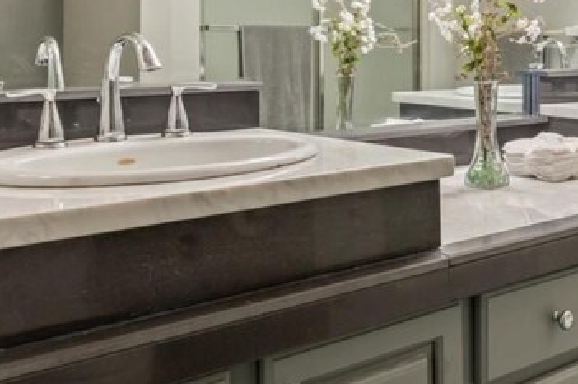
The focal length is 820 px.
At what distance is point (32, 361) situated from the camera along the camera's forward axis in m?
0.88

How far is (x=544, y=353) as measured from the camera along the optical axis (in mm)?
1381

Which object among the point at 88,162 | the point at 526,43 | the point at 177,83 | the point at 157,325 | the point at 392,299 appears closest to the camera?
the point at 157,325

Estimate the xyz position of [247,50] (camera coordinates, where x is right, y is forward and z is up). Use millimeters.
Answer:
(-90, 1795, 312)

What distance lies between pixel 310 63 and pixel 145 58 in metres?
0.55

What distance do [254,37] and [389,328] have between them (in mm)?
863

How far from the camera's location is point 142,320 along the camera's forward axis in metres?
0.98

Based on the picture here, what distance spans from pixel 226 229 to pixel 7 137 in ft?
1.99

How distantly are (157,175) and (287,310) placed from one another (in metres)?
0.24

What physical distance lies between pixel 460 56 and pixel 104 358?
1.40 m

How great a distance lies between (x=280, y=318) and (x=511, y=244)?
0.45 metres

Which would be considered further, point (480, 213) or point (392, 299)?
point (480, 213)

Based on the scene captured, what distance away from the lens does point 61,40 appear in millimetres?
1541

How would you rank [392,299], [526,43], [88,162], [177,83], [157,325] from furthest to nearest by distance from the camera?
[526,43] > [177,83] > [88,162] > [392,299] > [157,325]

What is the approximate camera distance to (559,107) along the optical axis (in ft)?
7.35

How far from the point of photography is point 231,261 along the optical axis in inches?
41.1

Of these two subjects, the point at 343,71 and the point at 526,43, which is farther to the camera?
the point at 526,43

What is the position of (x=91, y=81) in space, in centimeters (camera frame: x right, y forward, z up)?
(-37, 157, 21)

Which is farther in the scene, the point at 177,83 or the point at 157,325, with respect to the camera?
the point at 177,83

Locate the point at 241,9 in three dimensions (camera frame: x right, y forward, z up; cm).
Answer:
(-10, 179, 40)

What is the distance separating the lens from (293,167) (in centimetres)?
115

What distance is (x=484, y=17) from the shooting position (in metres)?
1.77

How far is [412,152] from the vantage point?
1.28m
